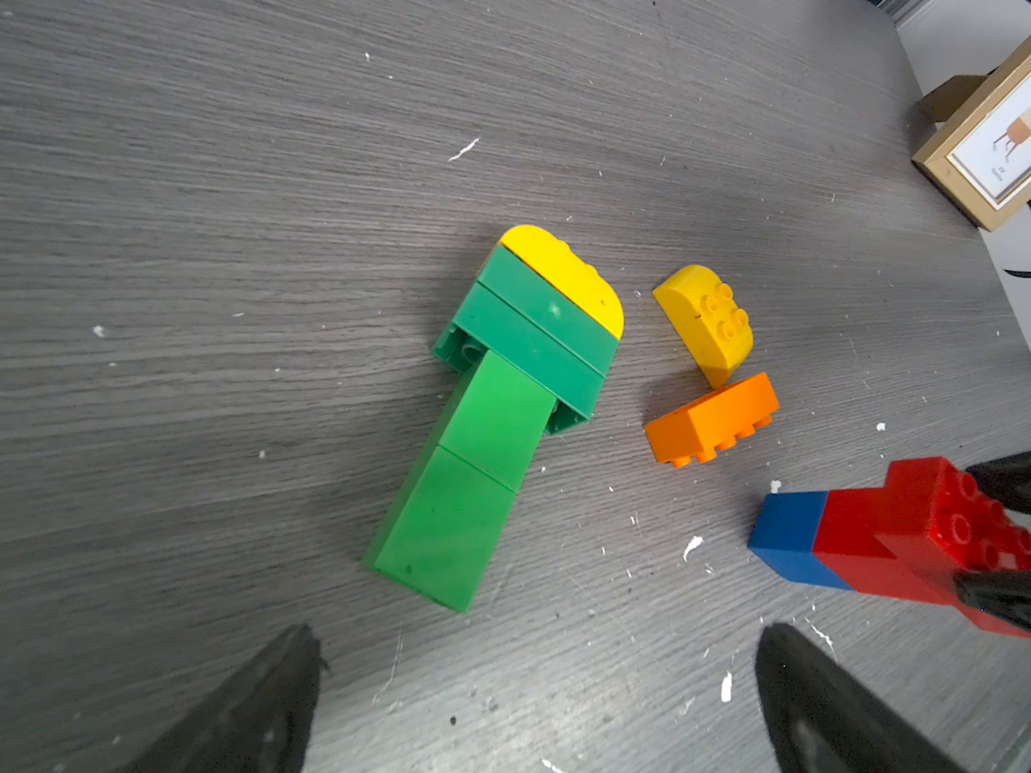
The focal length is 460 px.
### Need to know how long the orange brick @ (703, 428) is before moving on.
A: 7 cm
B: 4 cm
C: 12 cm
A

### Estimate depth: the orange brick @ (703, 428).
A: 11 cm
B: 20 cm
B

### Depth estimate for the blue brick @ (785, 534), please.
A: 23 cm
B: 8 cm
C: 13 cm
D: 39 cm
A

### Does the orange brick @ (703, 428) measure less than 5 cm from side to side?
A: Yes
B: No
A

